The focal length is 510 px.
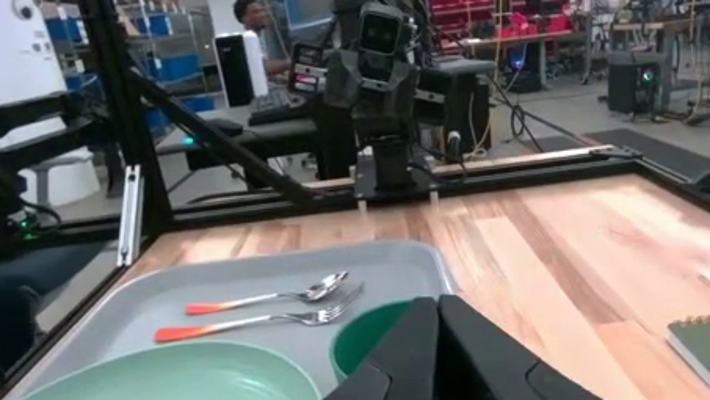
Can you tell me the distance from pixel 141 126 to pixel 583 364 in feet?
2.191

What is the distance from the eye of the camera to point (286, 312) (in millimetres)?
510

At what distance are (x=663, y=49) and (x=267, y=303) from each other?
200.34 inches

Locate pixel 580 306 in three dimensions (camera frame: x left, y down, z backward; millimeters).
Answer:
(-206, 97, -438)

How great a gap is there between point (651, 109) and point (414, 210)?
15.335 ft

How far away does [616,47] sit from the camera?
463.4cm

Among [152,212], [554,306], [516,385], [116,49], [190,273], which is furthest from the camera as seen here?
[152,212]

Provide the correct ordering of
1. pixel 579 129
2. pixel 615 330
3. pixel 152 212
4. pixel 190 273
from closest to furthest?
pixel 615 330, pixel 190 273, pixel 152 212, pixel 579 129

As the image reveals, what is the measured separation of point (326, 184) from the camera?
0.953 metres

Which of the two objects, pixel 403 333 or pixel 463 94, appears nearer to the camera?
pixel 403 333

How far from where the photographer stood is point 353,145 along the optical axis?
1243mm

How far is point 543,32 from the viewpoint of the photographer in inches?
177.21

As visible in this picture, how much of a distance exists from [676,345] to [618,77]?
4912 millimetres

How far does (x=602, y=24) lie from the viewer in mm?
4621

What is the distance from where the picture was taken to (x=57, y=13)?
4.174 metres

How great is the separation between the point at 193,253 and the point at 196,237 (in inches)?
2.71

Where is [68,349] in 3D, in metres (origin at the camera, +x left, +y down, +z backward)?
(0.260, 0.136, -0.461)

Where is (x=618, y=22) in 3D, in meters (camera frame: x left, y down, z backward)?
(-2.417, -1.624, -4.521)

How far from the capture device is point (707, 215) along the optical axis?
57.4cm

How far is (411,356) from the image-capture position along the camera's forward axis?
0.073 metres

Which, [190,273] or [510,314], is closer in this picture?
[510,314]

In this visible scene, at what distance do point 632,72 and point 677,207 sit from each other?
456.6 centimetres
